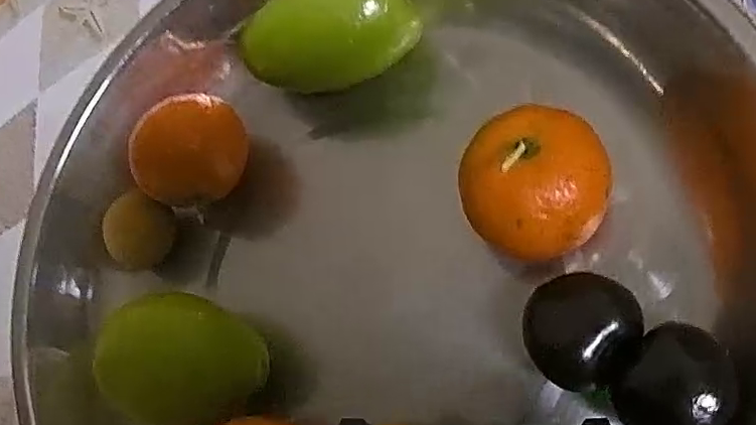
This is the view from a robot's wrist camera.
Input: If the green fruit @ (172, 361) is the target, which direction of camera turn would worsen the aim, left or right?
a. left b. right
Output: b.
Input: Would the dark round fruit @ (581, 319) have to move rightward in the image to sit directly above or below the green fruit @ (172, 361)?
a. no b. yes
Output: a.
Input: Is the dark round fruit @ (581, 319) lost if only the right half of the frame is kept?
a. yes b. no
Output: b.
